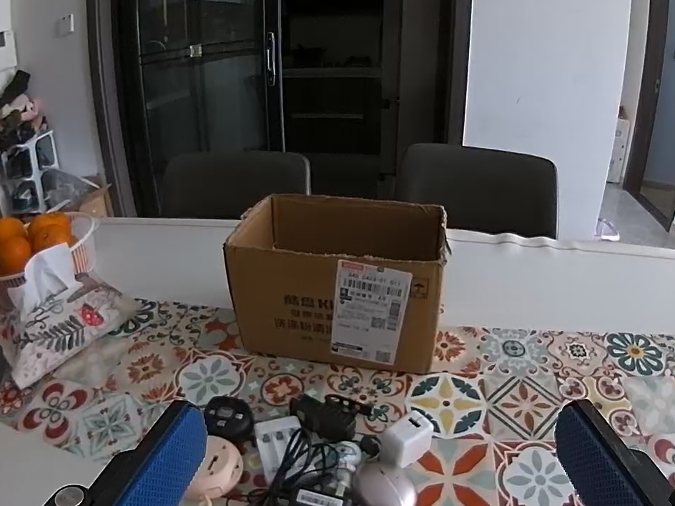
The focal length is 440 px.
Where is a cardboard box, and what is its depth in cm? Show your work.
Location: (328, 279)
Edges: (226, 269), (440, 290)
Apparent span = √((440 − 226)² + (290 − 269)²) = 215 px
Physical span ≈ 23.3 cm
Distance = focal length × physical span ÷ apparent span = 440 × 23.3 ÷ 215 = 47.7 cm
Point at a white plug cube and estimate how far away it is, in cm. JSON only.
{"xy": [403, 441], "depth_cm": 37.4}
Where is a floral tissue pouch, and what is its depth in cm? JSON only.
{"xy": [70, 321], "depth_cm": 48.5}
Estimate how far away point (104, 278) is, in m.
0.67
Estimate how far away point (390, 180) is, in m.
1.92
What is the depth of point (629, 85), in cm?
304.1
